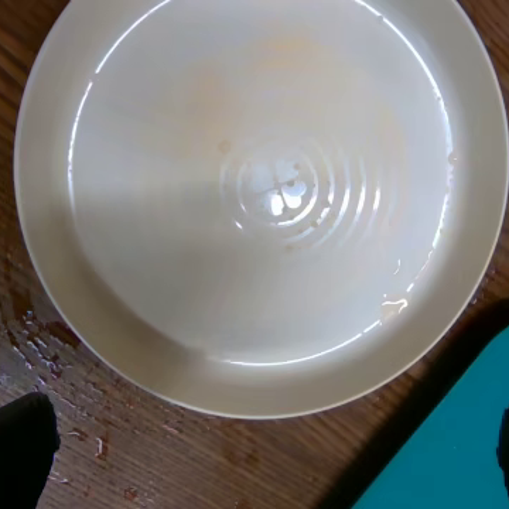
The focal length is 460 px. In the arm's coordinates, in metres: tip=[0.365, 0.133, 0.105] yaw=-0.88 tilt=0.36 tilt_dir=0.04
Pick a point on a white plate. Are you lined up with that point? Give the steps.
White plate: pixel (262, 139)
Where the gripper would land: (222, 291)
Error right in the picture ~ 0.017 m
Error up in the picture ~ 0.063 m
Picture right, in the arm's axes = (cos(yaw), sin(yaw)) = (cos(-0.88), sin(-0.88)) = (0.637, -0.771)
Picture up, in the arm's axes = (-sin(yaw), cos(yaw)) = (0.771, 0.637)
Move = error right * picture right + error up * picture up = 0.017 * (0.637, -0.771) + 0.063 * (0.771, 0.637) = (0.059, 0.027) m
New position = tip + move = (0.365, 0.133) + (0.059, 0.027) = (0.424, 0.160) m
Length of the move = sqrt(0.059**2 + 0.027**2) = 0.065 m
Lined up (within 0.02 m)? 0.065 >= 0.02, so no
